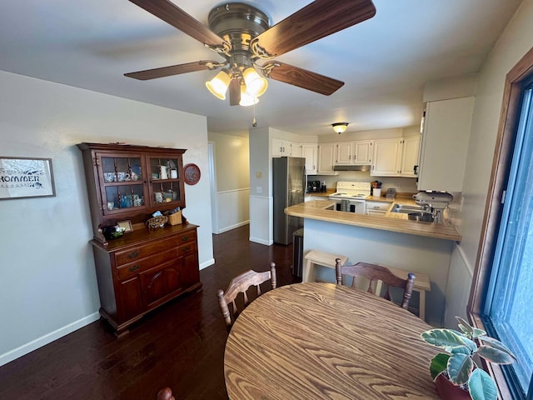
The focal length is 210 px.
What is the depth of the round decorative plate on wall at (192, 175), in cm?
295.7
